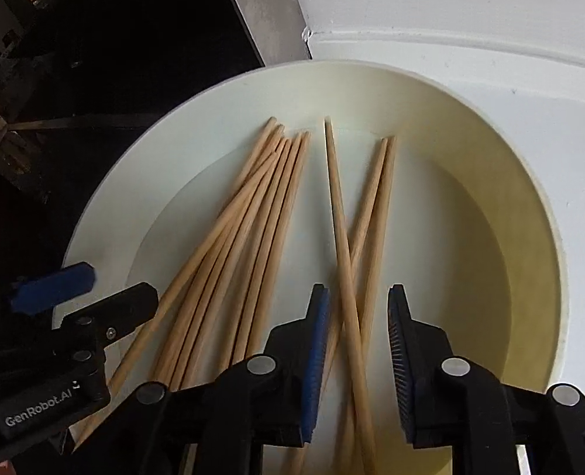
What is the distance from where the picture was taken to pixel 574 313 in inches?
6.53

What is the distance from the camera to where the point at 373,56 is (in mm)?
289

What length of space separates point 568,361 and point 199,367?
0.222m

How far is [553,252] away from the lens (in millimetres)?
116

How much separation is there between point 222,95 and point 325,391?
0.665ft

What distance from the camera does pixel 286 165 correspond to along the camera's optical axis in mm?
247

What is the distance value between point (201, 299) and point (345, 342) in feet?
0.313

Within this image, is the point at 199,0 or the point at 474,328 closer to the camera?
the point at 474,328

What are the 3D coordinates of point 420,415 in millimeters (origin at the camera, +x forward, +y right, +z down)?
(66, 25, 38)

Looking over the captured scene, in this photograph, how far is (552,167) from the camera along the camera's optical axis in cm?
21.0

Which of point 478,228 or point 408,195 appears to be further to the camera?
point 408,195

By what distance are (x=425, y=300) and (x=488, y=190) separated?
0.070m

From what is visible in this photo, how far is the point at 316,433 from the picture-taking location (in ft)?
0.553

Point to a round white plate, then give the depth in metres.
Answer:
[109,214], 0.243 metres

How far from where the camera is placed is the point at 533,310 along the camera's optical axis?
5.16 inches

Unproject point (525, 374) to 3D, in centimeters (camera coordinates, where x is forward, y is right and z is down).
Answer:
(12.1, 9.5, 6.1)

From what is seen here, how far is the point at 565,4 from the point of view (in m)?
0.164
